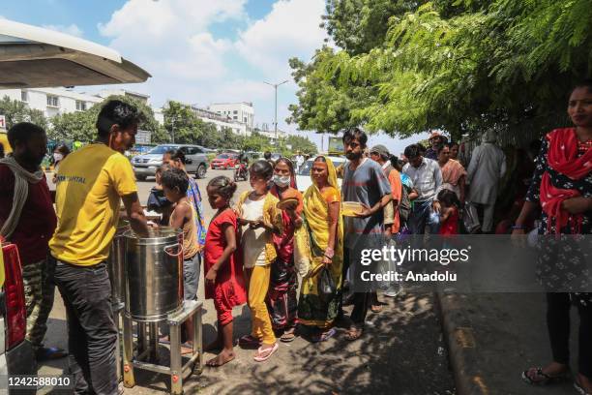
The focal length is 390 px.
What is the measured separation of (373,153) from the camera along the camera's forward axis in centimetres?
552

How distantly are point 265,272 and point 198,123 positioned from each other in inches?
2088

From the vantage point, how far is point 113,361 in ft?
8.31

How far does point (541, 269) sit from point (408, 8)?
12.5m

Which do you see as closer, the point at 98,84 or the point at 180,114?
the point at 98,84

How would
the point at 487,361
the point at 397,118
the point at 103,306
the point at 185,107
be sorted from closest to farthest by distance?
1. the point at 103,306
2. the point at 487,361
3. the point at 397,118
4. the point at 185,107

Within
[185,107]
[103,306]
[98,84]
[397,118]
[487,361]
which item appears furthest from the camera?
[185,107]

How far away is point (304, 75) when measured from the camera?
21.8 metres

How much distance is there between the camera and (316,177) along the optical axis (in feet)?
11.6

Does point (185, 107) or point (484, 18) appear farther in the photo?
point (185, 107)

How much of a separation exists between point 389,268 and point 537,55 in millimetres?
2821

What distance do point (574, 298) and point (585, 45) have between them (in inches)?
63.6

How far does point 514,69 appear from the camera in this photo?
313 centimetres

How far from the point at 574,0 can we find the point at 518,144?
4637mm

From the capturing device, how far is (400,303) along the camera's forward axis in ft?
15.2

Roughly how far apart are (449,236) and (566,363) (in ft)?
8.56

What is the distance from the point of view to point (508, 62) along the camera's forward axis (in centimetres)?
320

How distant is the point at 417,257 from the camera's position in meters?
5.55

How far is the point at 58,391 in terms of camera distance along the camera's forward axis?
282cm

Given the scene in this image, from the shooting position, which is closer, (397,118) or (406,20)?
(406,20)

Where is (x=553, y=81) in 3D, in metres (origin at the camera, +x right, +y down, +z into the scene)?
(2.54, -1.14, 3.89)

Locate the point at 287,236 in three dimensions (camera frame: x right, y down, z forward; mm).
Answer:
(-78, 371, 3740)

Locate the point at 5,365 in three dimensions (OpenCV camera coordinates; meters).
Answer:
(-1.26, 0.73, 1.71)
